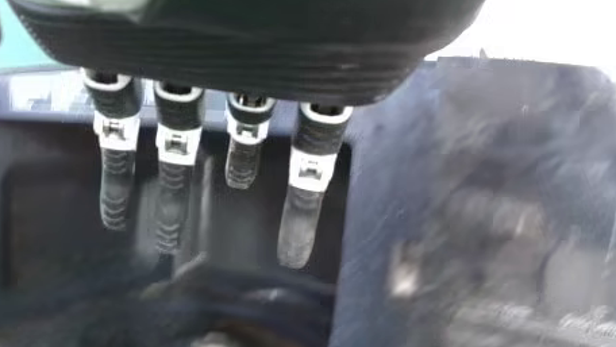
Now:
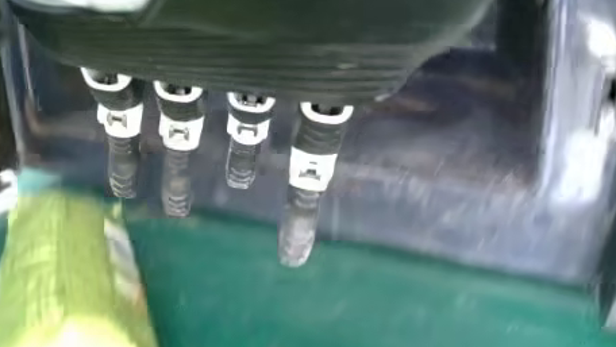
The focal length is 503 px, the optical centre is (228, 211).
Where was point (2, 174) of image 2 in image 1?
out of view
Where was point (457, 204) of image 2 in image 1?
out of view
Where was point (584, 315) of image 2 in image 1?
out of view
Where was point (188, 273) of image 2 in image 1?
out of view
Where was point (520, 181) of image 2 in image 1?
out of view
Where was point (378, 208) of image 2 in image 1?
out of view
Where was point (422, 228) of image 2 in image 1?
out of view
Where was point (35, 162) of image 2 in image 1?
out of view
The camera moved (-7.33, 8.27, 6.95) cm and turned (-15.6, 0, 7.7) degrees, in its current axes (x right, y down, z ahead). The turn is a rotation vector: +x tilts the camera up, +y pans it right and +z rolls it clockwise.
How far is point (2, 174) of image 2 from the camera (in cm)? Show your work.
Match in image 1: out of view, so can't triangulate
Depth by eye: about 32.3 cm
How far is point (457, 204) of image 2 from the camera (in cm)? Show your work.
Match in image 1: out of view, so can't triangulate
Depth by eye: about 20.5 cm
